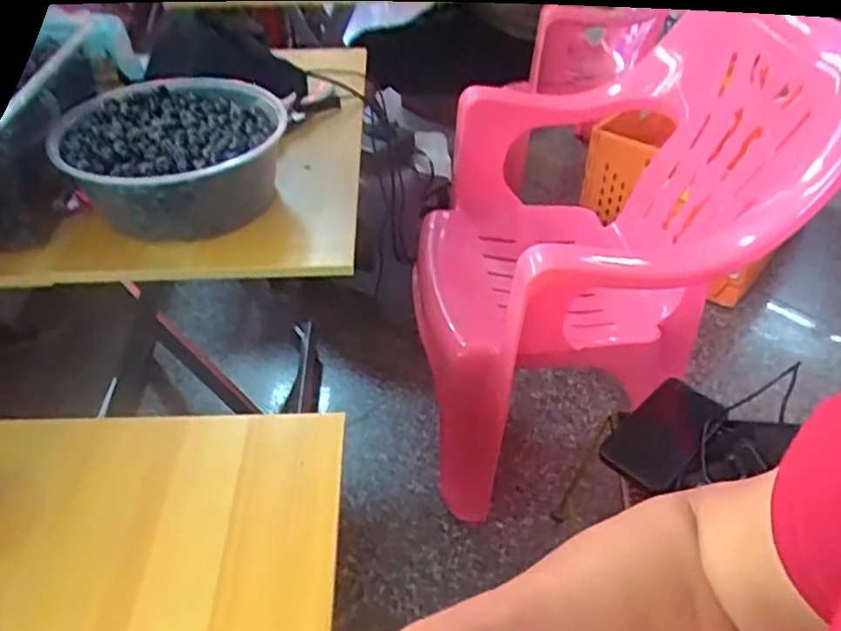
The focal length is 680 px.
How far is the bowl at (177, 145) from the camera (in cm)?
76.8
